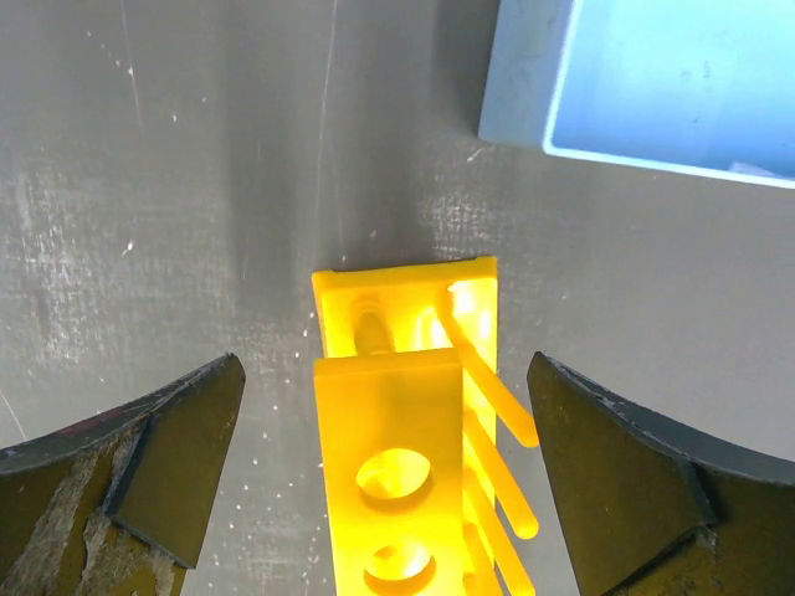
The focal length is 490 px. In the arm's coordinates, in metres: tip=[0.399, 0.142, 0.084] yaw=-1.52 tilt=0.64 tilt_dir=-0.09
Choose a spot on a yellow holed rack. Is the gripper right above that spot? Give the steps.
Yellow holed rack: pixel (413, 396)
Spot straight below the gripper: (385, 368)
Offset right in the picture ≈ 0.005 m
Offset up in the picture ≈ 0.003 m
Picture right, in the arm's axes = (cos(yaw), sin(yaw)) = (cos(-1.52), sin(-1.52)) = (0.051, -0.999)
Picture up, in the arm's axes = (-sin(yaw), cos(yaw)) = (0.999, 0.051)
Move = offset right × picture right + offset up × picture up = 0.005 × (0.051, -0.999) + 0.003 × (0.999, 0.051) = (0.003, -0.005) m
New position = tip + move = (0.399, 0.142) + (0.003, -0.005) = (0.402, 0.137) m
Distance to move = √(0.003² + (-0.005)²) = 0.006 m
Lined up (within 0.02 m)? 0.006 < 0.02, so yes
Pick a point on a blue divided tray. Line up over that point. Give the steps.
Blue divided tray: pixel (677, 86)
Spot straight below the gripper: (385, 368)
Offset right in the picture ≈ 0.126 m
Offset up in the picture ≈ 0.096 m
Picture right, in the arm's axes = (cos(yaw), sin(yaw)) = (cos(-1.52), sin(-1.52)) = (0.051, -0.999)
Picture up, in the arm's axes = (-sin(yaw), cos(yaw)) = (0.999, 0.051)
Move = offset right × picture right + offset up × picture up = 0.126 × (0.051, -0.999) + 0.096 × (0.999, 0.051) = (0.102, -0.121) m
New position = tip + move = (0.399, 0.142) + (0.102, -0.121) = (0.501, 0.021) m
Distance to move = √(0.102² + (-0.121)²) = 0.158 m
Lined up already (within 0.02 m)? 0.158 ≥ 0.02, so no
